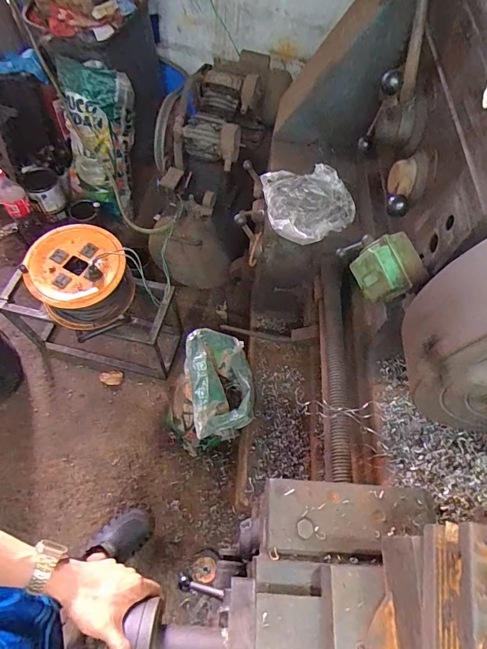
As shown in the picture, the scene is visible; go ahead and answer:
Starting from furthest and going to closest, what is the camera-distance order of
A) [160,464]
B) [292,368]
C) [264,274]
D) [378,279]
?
[160,464] → [292,368] → [264,274] → [378,279]

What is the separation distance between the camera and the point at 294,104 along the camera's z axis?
1.032 m

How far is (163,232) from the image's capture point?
4.288 ft

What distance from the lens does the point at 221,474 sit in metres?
1.365

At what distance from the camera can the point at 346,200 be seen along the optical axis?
95.0 centimetres

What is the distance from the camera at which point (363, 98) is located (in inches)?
37.91

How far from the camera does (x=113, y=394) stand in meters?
1.447

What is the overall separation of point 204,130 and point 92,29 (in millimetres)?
599

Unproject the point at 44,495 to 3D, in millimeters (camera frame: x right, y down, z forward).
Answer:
(-654, 560, 1295)

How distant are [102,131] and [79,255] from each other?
63.7cm

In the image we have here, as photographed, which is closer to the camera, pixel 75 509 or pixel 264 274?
pixel 264 274

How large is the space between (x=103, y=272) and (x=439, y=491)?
0.954 metres

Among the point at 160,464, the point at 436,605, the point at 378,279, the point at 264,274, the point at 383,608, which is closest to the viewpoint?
the point at 436,605

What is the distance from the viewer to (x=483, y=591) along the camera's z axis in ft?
1.039

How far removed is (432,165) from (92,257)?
0.888m

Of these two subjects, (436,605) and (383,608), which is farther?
(383,608)

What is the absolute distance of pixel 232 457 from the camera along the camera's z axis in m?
1.373

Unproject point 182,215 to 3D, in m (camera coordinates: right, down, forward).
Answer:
(-0.199, -0.355, 1.289)

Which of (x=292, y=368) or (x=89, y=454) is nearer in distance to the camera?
(x=292, y=368)

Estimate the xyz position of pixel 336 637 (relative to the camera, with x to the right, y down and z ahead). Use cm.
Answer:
(10.4, 34.9, 44.1)

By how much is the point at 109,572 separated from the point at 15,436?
43.20 inches

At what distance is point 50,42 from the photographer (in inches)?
53.49

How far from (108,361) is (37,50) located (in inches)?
44.65
